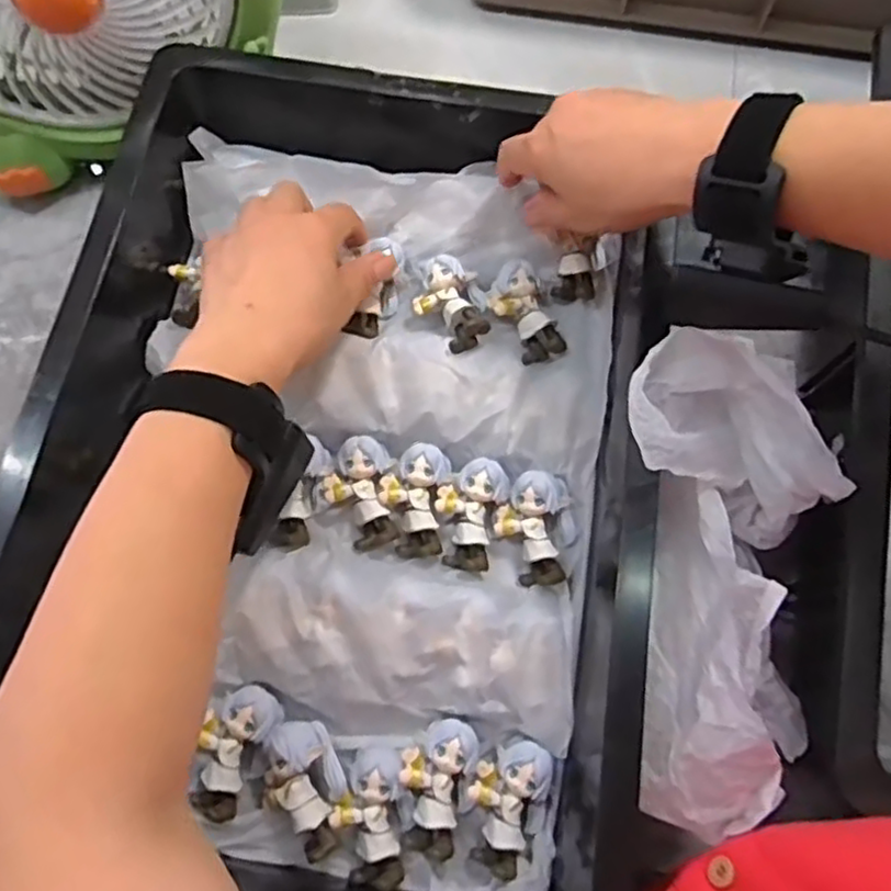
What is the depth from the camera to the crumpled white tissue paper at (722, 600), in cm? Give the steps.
Edges: (728, 332), (744, 833)
Real size across the line of sight ≈ 23.4 cm
Size in the image = √((744 - 728)² + (833 - 332)²) = 501 px
Focal length ≈ 720 px
Depth = focal length × real size / size in the image = 720 × 23.4 / 501 = 33.6 cm
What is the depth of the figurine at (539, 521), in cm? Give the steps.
Edges: (531, 469), (531, 587)
Real size across the line of sight ≈ 6.5 cm
Size in the image = 587 - 469 = 118 px
Depth = focal length × real size / size in the image = 720 × 6.5 / 118 = 39.7 cm
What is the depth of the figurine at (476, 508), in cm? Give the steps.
Edges: (483, 457), (453, 568)
Real size across the line of sight ≈ 6.4 cm
Size in the image = √((483 - 453)² + (568 - 457)²) = 115 px
Depth = focal length × real size / size in the image = 720 × 6.4 / 115 = 40.1 cm
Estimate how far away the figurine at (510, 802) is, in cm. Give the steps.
Edges: (525, 738), (497, 880)
Real size across the line of sight ≈ 7.2 cm
Size in the image = √((525 - 497)² + (880 - 738)²) = 145 px
Depth = focal length × real size / size in the image = 720 × 7.2 / 145 = 35.8 cm
